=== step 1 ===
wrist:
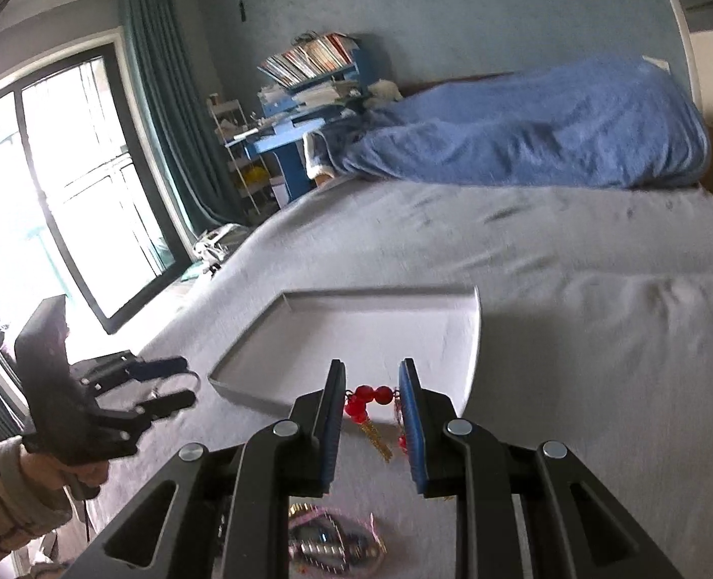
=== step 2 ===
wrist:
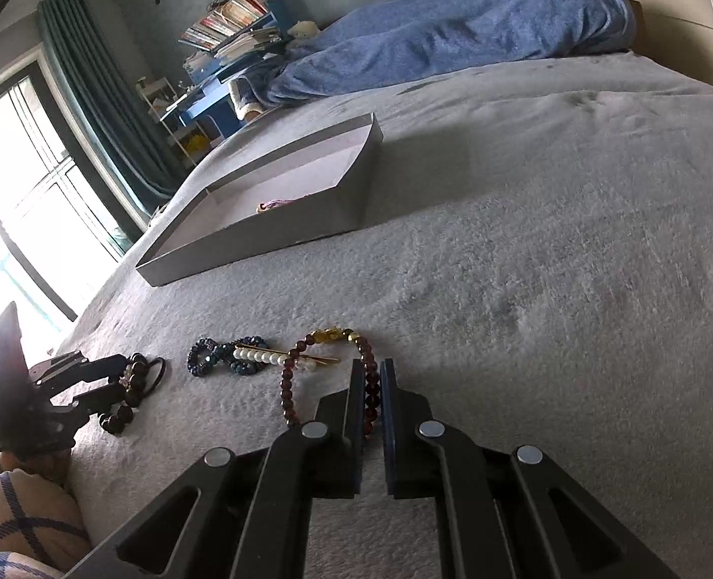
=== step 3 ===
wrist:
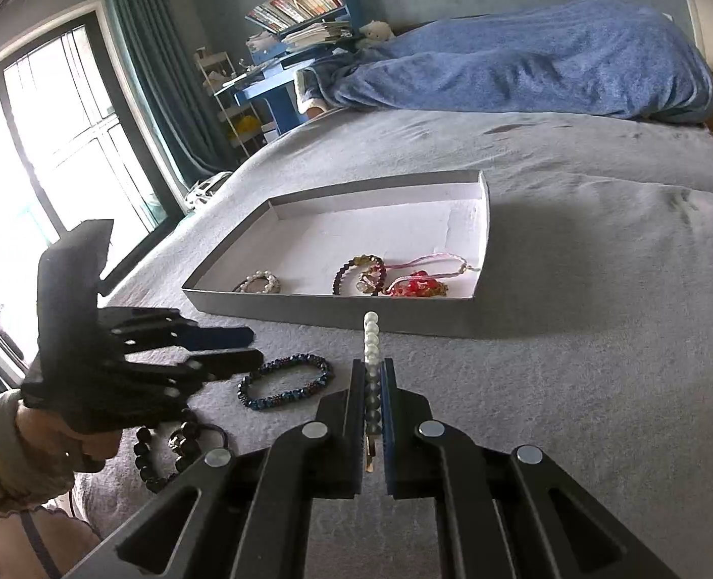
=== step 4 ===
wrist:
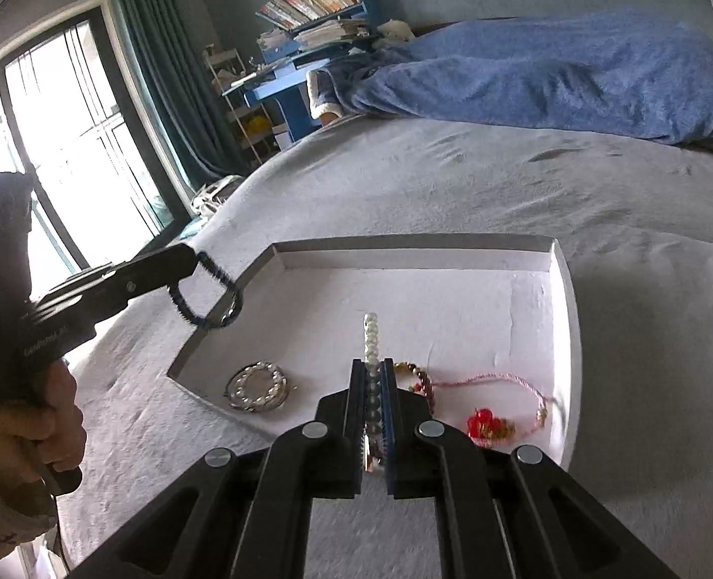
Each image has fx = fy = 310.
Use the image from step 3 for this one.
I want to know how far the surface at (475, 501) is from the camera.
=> 50 mm
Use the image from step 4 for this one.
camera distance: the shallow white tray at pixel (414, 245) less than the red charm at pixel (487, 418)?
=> no
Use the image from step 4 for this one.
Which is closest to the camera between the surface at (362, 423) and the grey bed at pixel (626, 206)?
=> the surface at (362, 423)
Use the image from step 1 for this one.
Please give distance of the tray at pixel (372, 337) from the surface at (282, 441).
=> 312 mm
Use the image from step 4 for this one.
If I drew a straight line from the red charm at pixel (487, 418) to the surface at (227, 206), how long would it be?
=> 625 mm
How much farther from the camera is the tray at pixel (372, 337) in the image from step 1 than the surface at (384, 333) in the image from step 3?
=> 158 mm
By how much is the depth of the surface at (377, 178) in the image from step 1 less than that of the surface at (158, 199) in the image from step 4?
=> 735 mm
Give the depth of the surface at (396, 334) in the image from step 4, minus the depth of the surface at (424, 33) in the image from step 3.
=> -640 mm
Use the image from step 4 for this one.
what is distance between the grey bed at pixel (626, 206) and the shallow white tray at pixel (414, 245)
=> 285 mm
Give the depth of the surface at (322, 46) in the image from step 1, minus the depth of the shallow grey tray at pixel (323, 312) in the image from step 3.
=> 1139 mm
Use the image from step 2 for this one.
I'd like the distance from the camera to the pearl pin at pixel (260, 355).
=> 164 mm
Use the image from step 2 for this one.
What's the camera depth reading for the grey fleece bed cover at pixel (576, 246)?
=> 130 mm
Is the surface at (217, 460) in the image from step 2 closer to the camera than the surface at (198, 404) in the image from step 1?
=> yes
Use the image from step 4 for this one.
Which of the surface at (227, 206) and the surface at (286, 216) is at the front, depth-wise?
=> the surface at (286, 216)
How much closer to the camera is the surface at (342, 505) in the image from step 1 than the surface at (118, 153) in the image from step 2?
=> 1252 mm
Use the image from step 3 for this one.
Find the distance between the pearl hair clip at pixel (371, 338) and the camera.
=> 132 mm
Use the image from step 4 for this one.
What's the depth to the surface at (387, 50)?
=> 961 mm
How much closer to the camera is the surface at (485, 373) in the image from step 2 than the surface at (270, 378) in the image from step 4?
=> 119 mm
